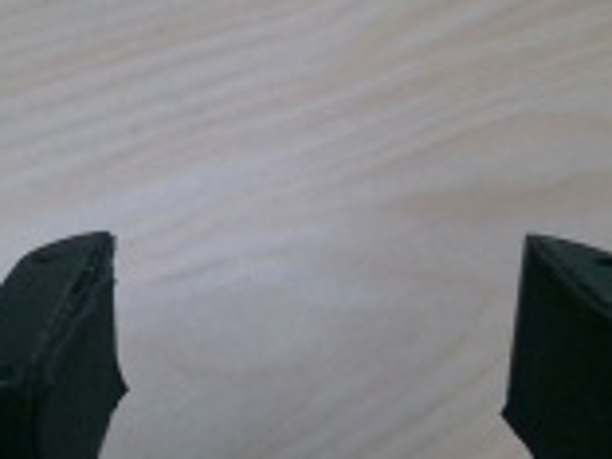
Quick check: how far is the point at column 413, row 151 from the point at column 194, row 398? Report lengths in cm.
about 6.8cm
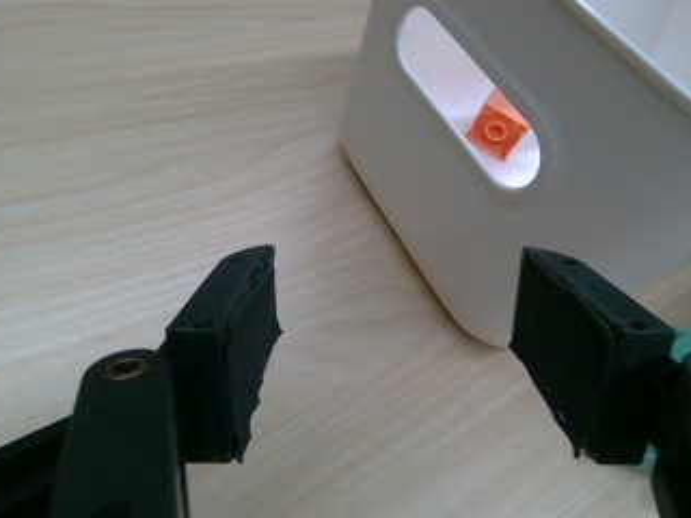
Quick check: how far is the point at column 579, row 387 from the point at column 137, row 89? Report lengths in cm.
about 27.5cm
